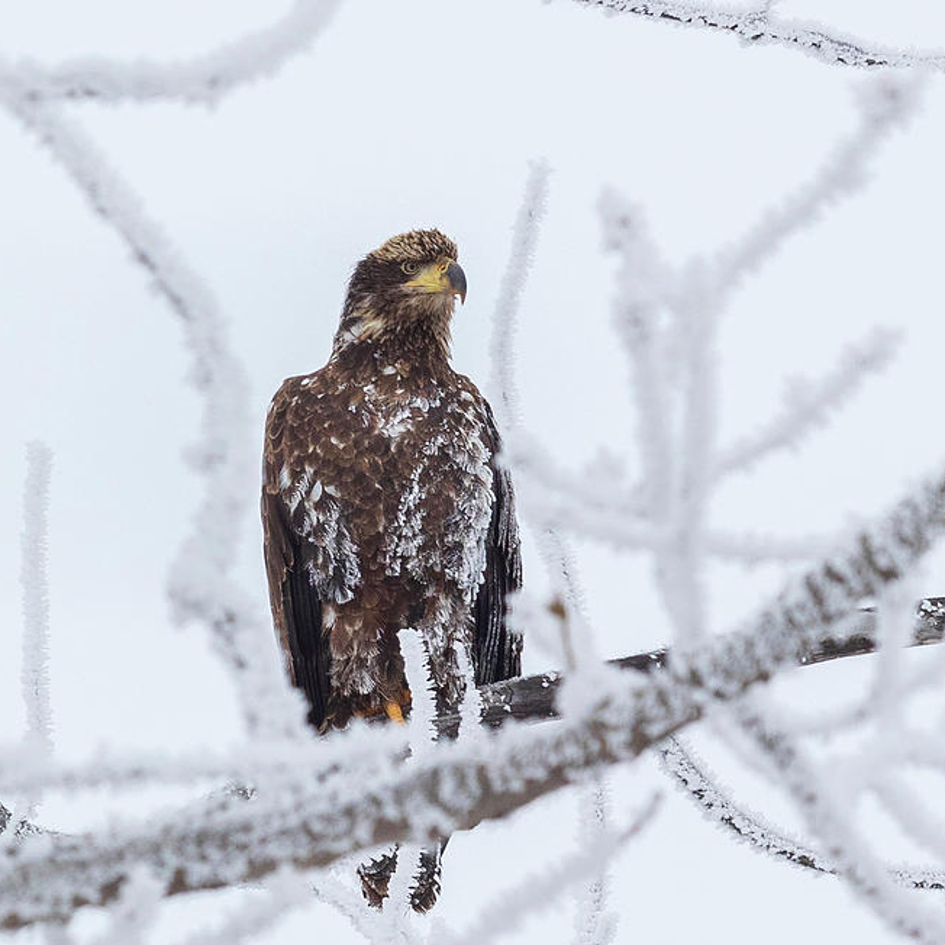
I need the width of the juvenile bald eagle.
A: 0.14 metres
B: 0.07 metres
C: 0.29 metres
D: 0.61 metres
C
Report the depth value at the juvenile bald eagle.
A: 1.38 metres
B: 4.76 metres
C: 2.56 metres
C
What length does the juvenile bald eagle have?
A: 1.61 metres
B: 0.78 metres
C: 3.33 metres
B
